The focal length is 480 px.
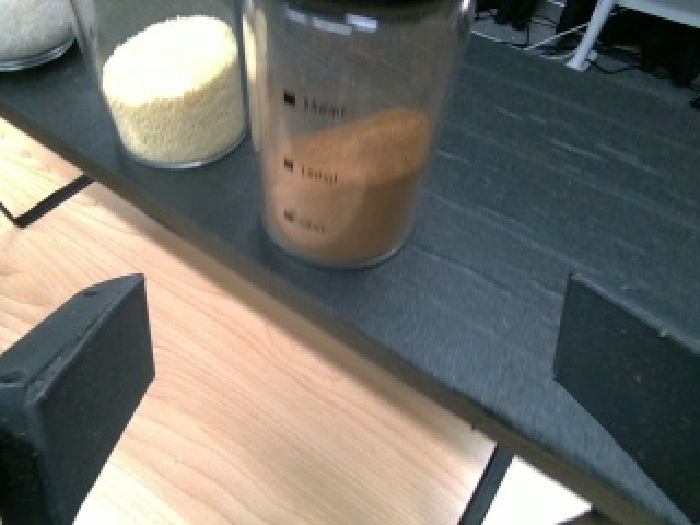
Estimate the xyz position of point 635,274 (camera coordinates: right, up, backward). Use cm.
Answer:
(10.7, -0.5, -18.9)

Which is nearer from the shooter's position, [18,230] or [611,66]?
[18,230]

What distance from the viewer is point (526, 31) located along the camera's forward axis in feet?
6.417

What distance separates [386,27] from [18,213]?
472mm

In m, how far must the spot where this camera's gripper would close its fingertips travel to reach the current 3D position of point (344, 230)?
0.053

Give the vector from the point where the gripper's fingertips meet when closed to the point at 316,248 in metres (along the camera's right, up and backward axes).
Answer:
(-0.012, 0.012, -0.059)

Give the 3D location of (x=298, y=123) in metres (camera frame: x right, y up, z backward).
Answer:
(-0.015, 0.040, -0.137)

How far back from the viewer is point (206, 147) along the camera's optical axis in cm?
19.3

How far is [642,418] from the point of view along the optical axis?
0.082 m

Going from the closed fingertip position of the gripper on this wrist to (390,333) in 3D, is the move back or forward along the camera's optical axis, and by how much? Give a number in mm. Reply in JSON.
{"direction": "forward", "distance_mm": 51}

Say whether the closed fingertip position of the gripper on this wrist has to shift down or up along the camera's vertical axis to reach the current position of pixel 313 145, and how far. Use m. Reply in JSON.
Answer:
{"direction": "up", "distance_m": 0.041}

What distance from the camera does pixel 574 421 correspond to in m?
0.150

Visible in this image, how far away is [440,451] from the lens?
0.350m

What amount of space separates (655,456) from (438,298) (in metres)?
0.097

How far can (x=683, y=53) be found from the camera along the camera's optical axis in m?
1.830

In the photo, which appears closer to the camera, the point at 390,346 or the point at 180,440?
the point at 390,346

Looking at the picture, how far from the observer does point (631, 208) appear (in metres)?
0.208

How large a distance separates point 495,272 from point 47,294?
0.385 m

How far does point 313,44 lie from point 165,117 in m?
0.082

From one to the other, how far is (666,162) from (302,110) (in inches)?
7.11

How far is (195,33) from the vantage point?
0.160 m

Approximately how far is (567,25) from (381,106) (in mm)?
2180

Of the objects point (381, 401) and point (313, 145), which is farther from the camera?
point (381, 401)

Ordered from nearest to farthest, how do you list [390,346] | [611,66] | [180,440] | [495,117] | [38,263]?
[390,346]
[495,117]
[180,440]
[38,263]
[611,66]

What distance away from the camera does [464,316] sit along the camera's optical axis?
0.170m

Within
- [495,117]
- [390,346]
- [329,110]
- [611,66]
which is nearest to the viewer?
[329,110]

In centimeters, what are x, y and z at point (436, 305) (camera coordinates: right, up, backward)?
(3.0, -1.5, -17.2)
